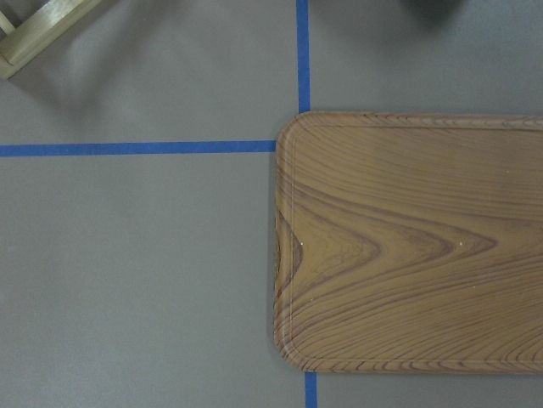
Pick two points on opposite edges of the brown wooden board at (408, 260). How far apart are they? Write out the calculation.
Real span ≈ 21.1 cm
Edge pixels: (408, 372), (410, 116)
Span in pixels = √((410 − 408)² + (372 − 116)²) = 256 px
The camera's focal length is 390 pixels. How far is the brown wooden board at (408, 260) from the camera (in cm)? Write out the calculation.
Depth = focal length × real span / span in pixels = 390 × 21.1 / 256 = 32.1 cm
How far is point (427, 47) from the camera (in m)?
0.338
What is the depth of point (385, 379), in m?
0.326
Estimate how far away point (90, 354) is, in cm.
32.8
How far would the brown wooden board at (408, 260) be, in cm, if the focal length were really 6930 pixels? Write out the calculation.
Depth = focal length × real span / span in pixels = 6930 × 21.1 / 256 = 571.2 cm
